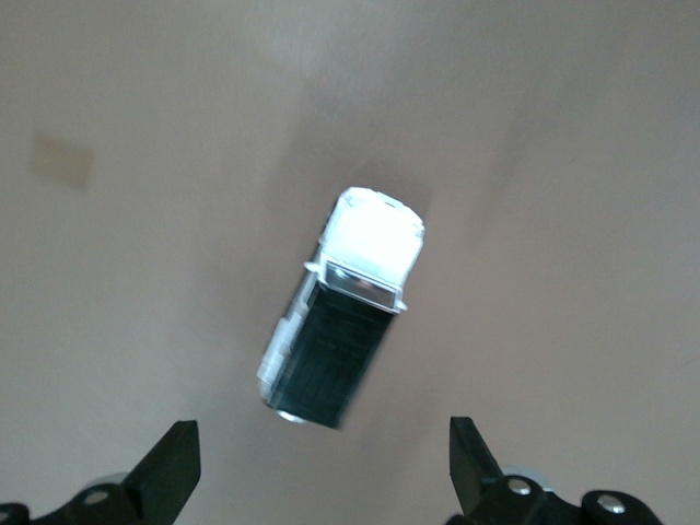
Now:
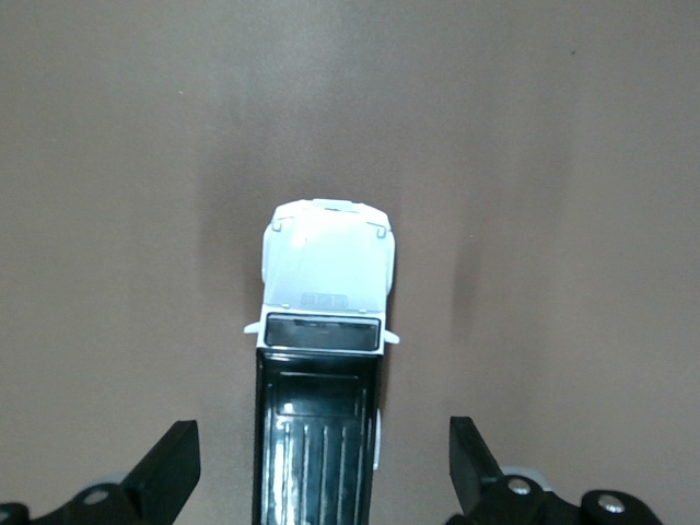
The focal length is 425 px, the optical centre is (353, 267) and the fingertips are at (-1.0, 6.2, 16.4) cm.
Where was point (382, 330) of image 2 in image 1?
[398, 299]
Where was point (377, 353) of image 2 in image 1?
[393, 311]
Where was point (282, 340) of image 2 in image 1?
[333, 281]
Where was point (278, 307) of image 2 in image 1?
[333, 259]
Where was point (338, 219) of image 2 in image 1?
[391, 213]
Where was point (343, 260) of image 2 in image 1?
[386, 242]
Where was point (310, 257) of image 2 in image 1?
[365, 232]
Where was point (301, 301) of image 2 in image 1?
[349, 260]
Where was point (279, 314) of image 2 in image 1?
[333, 263]
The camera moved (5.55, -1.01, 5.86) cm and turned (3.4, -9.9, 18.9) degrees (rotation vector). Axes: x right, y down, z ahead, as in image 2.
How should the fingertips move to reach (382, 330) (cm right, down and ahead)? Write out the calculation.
Same point in image 1: (398, 299)
Lens distortion: small
Without the rotation = (398, 299) rotated by (-3.4, 9.9, -18.9) degrees = (486, 296)
Parallax in x = 486 - 382 = 104 px
Pixels from centre = 486 - 353 = 133 px
Depth = (focal length * move right - pixels from centre * move ahead) / parallax = (425 * 5.55 - 133 * 5.86) / 104 = (2358.75 - 779.38) / 104 = 1579.37 / 104 = 15.2 cm
Right of the camera = (x - centre x) * depth / focal length = (382 - 353) * 15.2 / 425 = 1.0 cm
Down from the camera = (y - centre y) * depth / focal length = (330 - 267) * 15.2 / 425 = 2.3 cm
From the fingertips = (right, down, depth) - fingertips = (1.0, 2.3, 15.2) - (-1.0, 6.2, 16.4) = (2.0, -3.9, -1.2) cm
Between the fingers? no
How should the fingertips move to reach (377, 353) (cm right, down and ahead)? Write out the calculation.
Same point in image 1: (393, 311)
Lens distortion: small
Without the rotation = (393, 311) rotated by (-3.4, 9.9, -18.9) degrees = (485, 310)
Parallax in x = 485 - 377 = 108 px
Pixels from centre = 485 - 353 = 132 px
Depth = (focal length * move right - pixels from centre * move ahead) / parallax = (425 * 5.55 - 132 * 5.86) / 108 = (2358.75 - 773.52) / 108 = 1585.23 / 108 = 14.7 cm
Right of the camera = (x - centre x) * depth / focal length = (377 - 353) * 14.7 / 425 = 0.8 cm
Down from the camera = (y - centre y) * depth / focal length = (353 - 267) * 14.7 / 425 = 3.0 cm
From the fingertips = (right, down, depth) - fingertips = (0.8, 3.0, 14.7) - (-1.0, 6.2, 16.4) = (1.8, -3.2, -1.7) cm
Between the fingers? no
